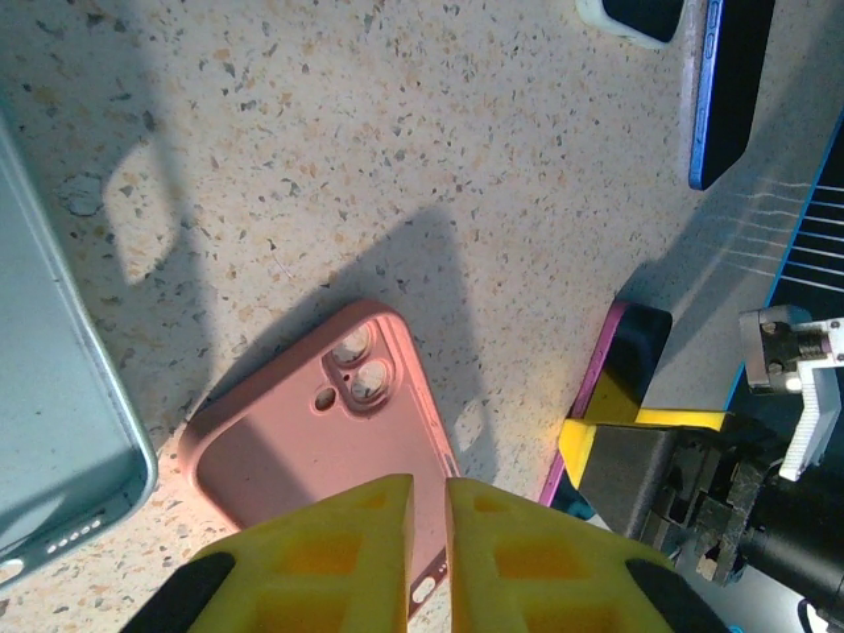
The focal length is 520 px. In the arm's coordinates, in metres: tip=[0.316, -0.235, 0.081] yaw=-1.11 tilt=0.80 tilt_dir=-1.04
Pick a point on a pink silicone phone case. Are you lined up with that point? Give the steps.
Pink silicone phone case: pixel (290, 455)
Spot straight below the gripper: (255, 376)
Offset right in the image ≈ 0.008 m
Offset up in the image ≈ -0.033 m
Image right, in the arm's axes = (cos(yaw), sin(yaw)) = (cos(-1.11), sin(-1.11)) = (0.445, -0.896)
Image up, in the arm's axes = (-sin(yaw), cos(yaw)) = (0.896, 0.445)
Move = offset right × image right + offset up × image up = 0.008 × (0.445, -0.896) + (-0.033) × (0.896, 0.445) = (-0.026, -0.022) m
Goal = tip + move = (0.316, -0.235) + (-0.026, -0.022) = (0.290, -0.257) m
Length of the move = √((-0.026)² + (-0.022)²) = 0.034 m
Lined up (within 0.02 m)? 0.034 ≥ 0.02, so no
